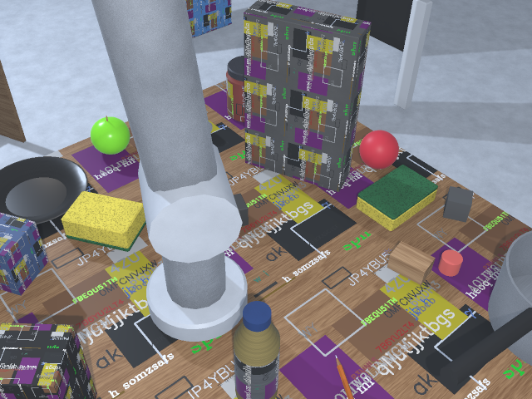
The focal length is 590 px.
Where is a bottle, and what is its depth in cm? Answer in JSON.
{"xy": [256, 353], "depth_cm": 62.7}
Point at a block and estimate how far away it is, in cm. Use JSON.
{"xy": [411, 263], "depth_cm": 83.7}
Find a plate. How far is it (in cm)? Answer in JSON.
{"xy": [41, 188], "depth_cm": 97.7}
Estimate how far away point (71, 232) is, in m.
0.886
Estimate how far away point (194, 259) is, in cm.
67.6
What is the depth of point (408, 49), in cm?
213.4
